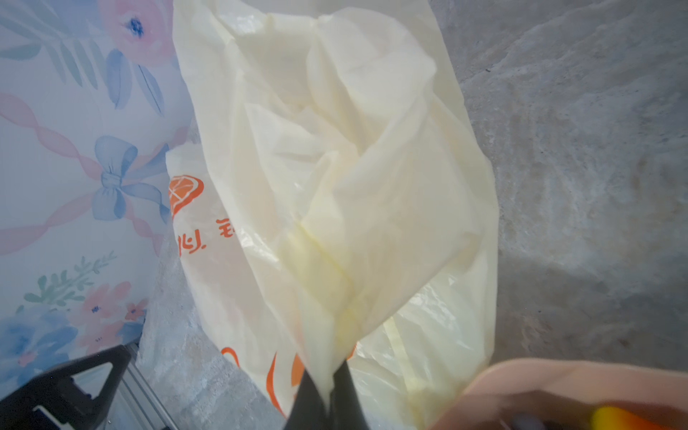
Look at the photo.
In the actual world, the point at (520, 341) is how far from the point at (556, 229)?
[1] 15.8 centimetres
[2] 8.9 centimetres
=> 2
Give me the depth of the point at (500, 127).
[1] 71.8 centimetres
[2] 47.8 centimetres
[3] 31.9 centimetres
[4] 21.3 centimetres
=> 4
How much distance separates the camera from the point at (520, 341)?
[1] 19.4 centimetres
[2] 40.7 centimetres
[3] 28.1 centimetres
=> 1
How far would I have to move to get from the point at (500, 127) to the point at (101, 402) in a straight line?
[1] 166.6 centimetres
[2] 83.3 centimetres
[3] 41.6 centimetres
=> 3
does the point at (609, 91) exceed 30 centimetres in distance from the camera
[1] Yes
[2] No
=> 2
Find the distance between the point at (581, 96) and the camera.
[1] 18.8 centimetres
[2] 36.8 centimetres
=> 1
distance from the point at (609, 91) to the point at (581, 96)?
=> 1.4 centimetres
Looking at this photo, what's the depth of the point at (556, 229)?
[1] 18.9 centimetres
[2] 10.3 centimetres
=> 1
